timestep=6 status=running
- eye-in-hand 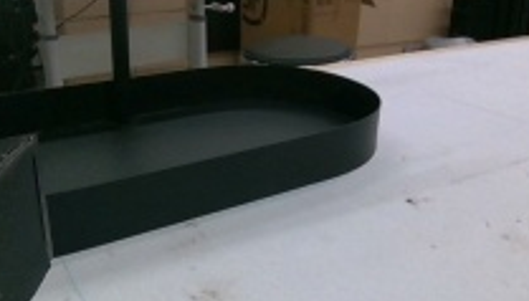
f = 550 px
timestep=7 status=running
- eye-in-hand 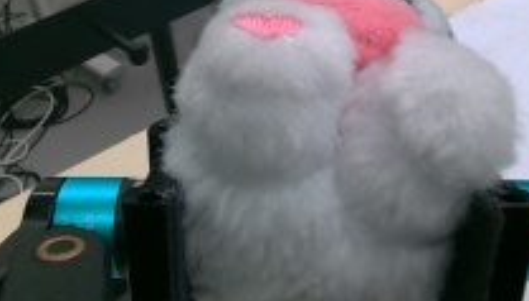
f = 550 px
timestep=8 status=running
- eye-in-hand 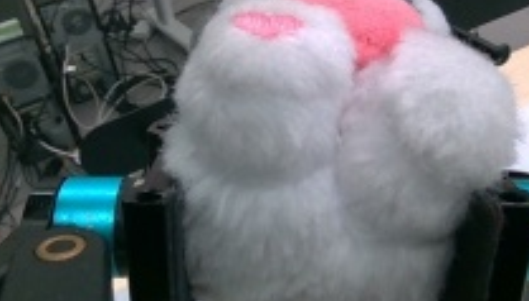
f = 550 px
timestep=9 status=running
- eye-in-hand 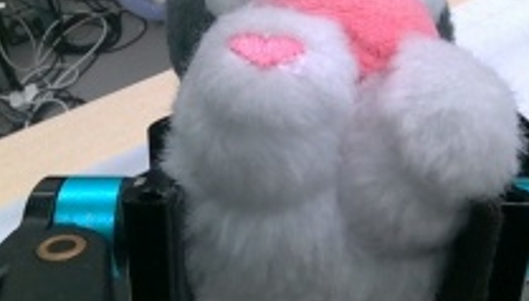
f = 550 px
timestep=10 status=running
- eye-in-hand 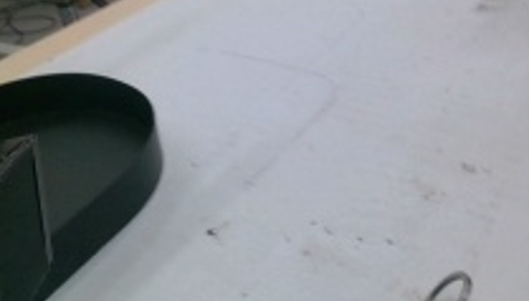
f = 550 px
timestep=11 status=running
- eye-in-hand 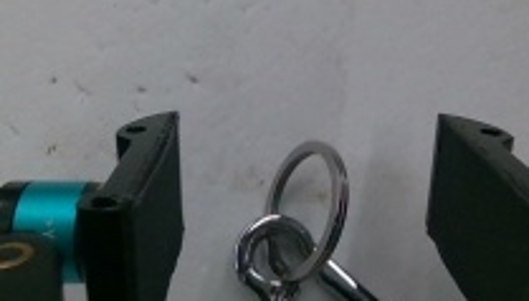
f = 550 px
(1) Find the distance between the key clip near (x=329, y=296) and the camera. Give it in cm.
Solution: 12.4 cm
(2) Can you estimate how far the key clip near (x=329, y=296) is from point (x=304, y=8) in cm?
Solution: 7.6 cm
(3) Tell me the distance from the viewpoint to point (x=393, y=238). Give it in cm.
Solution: 12.8 cm
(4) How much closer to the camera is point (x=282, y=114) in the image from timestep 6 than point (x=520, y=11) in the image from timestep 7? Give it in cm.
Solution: 13.3 cm
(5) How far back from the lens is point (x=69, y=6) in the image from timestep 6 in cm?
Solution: 242.9 cm
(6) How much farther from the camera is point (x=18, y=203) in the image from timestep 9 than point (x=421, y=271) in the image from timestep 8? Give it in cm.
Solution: 24.7 cm
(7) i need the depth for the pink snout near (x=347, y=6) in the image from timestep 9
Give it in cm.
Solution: 8.4 cm
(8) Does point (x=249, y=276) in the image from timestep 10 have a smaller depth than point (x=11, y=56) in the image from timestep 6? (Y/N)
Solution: Y
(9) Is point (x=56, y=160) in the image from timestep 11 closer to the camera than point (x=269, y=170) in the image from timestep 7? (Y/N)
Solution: N
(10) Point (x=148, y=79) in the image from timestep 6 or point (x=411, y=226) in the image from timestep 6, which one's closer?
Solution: point (x=411, y=226) in the image from timestep 6
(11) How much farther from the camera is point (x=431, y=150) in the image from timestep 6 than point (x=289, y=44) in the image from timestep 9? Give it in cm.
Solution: 27.7 cm
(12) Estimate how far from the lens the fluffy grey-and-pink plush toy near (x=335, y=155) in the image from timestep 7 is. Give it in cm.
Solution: 7.9 cm
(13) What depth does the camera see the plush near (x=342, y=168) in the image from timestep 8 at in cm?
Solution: 8.0 cm
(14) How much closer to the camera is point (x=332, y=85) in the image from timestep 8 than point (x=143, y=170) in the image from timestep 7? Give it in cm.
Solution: 36.9 cm
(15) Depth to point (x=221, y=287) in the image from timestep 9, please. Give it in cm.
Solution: 8.3 cm
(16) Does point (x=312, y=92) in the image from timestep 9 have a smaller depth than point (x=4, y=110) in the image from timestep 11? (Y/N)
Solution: Y
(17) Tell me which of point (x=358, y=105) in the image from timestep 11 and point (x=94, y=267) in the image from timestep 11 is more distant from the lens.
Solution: point (x=358, y=105) in the image from timestep 11
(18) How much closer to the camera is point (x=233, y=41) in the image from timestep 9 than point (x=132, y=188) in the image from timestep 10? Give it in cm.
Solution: 20.9 cm
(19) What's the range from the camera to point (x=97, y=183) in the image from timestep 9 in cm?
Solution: 8.8 cm
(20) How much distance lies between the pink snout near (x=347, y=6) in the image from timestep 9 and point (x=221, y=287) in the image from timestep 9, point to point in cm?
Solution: 4.7 cm
